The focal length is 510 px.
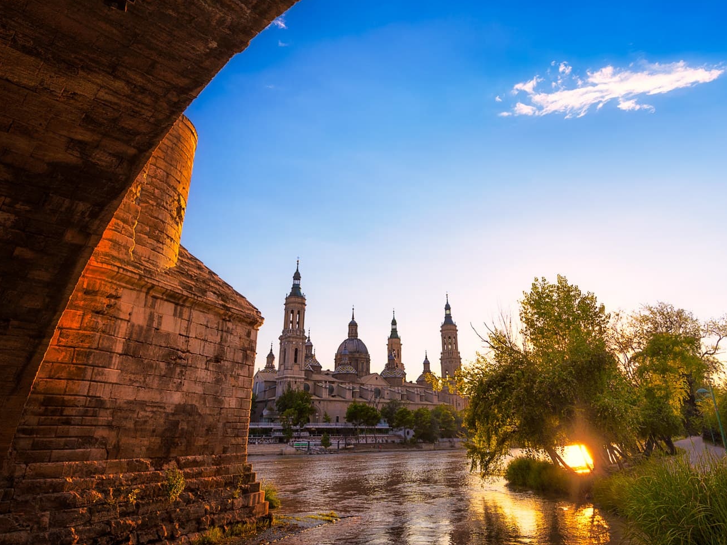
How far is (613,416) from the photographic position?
45.8 ft

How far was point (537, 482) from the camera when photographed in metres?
19.0

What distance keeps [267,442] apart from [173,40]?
60.3m

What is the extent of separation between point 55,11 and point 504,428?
49.3ft

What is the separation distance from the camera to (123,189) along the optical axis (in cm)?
541

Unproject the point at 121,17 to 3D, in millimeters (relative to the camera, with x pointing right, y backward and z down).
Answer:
(-1739, -3811, -1870)

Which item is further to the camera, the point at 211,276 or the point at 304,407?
the point at 304,407

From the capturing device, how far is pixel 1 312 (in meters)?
6.13

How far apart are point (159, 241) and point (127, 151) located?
18.7 ft

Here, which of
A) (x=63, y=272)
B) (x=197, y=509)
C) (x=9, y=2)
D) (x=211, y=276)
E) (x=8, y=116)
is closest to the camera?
(x=9, y=2)

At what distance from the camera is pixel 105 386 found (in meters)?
8.70

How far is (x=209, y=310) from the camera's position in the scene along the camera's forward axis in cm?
1096

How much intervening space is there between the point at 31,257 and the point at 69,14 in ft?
9.67

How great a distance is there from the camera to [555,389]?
1462 cm

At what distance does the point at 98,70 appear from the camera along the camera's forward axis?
4210 mm

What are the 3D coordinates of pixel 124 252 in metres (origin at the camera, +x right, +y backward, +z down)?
(-4.00, -9.26, -0.39)

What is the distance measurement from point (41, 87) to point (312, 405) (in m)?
70.5

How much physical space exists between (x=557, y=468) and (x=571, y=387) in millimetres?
5126

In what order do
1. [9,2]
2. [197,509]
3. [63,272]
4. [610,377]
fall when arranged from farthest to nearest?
[610,377] → [197,509] → [63,272] → [9,2]

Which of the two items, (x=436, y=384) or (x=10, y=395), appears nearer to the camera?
(x=10, y=395)

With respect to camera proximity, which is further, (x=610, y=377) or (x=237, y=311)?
(x=610, y=377)

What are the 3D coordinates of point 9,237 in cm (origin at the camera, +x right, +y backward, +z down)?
(-350, -559, -39)

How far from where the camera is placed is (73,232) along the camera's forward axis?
5.77 m
